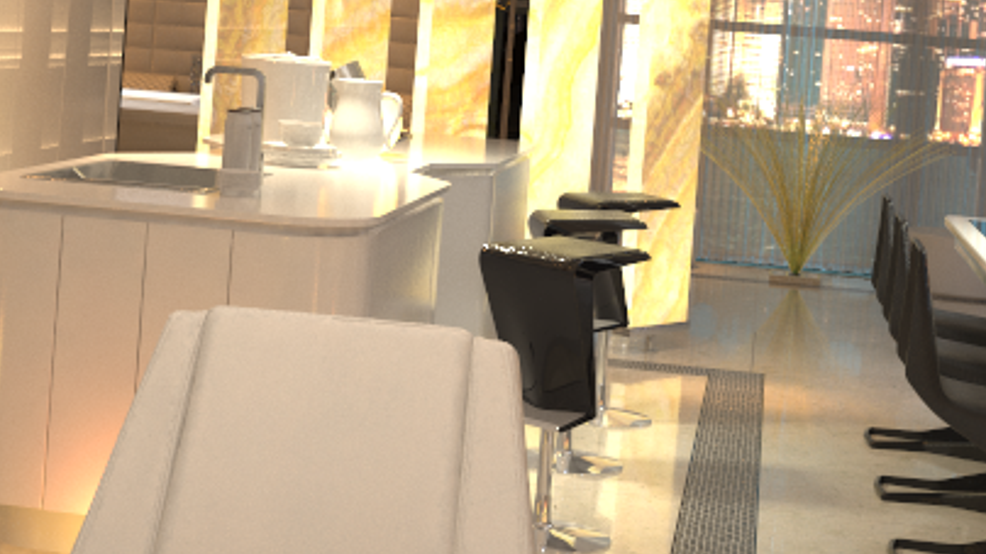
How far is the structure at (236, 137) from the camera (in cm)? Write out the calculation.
Opposite edges: (232, 64), (251, 194)
True size ≈ 34.8 cm
Size in pixels = √((251 - 232)² + (194 - 64)²) = 131 px
Focal length ≈ 2160 px
Depth = focal length × true size / size in pixels = 2160 × 34.8 / 131 = 573.8 cm
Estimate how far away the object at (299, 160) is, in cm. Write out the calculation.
Opposite edges: (265, 160), (334, 159)
True size ≈ 21.2 cm
Size in pixels = √((334 - 265)² + (160 - 159)²) = 69 px
Depth = focal length × true size / size in pixels = 2160 × 21.2 / 69 = 663.7 cm
